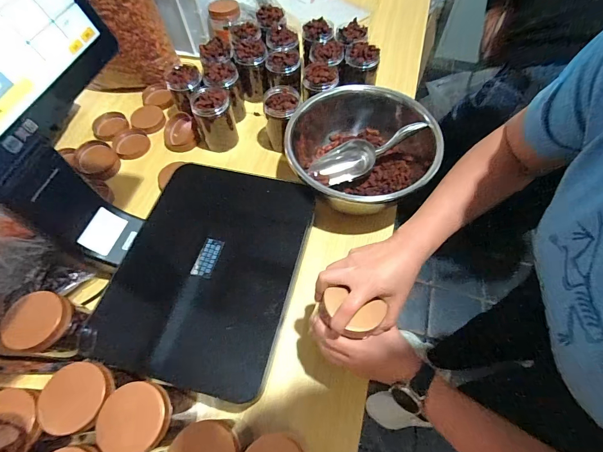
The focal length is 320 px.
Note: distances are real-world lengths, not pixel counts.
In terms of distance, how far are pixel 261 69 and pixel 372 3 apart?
1.994ft

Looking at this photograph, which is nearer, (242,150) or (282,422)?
(282,422)

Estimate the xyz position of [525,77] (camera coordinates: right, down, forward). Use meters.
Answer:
(0.479, -0.317, 0.686)

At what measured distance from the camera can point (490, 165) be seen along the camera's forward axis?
1.326ft

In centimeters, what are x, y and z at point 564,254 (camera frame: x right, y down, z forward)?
(24.2, 2.6, 29.5)

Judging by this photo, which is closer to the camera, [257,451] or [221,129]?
[257,451]

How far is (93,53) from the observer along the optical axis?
0.414 metres

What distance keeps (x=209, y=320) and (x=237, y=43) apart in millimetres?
642

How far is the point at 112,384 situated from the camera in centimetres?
41.1

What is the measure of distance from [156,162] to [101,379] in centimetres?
47.4

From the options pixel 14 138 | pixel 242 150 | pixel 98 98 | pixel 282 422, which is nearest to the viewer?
pixel 14 138

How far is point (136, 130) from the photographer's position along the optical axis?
763mm

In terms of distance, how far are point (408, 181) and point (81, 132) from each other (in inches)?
33.97

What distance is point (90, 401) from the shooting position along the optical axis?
40.1 centimetres

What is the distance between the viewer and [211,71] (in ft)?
2.304

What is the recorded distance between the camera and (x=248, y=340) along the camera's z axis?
0.714 m

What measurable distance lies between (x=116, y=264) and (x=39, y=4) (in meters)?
0.363

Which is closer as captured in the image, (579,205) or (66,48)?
(579,205)

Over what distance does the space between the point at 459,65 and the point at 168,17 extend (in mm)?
1903

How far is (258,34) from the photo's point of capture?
76.9 cm

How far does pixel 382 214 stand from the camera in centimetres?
62.7

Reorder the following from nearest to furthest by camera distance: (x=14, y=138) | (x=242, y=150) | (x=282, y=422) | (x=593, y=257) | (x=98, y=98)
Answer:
(x=593, y=257)
(x=14, y=138)
(x=282, y=422)
(x=242, y=150)
(x=98, y=98)

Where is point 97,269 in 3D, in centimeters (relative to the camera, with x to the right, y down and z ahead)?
(-38.2, 8.1, 59.9)
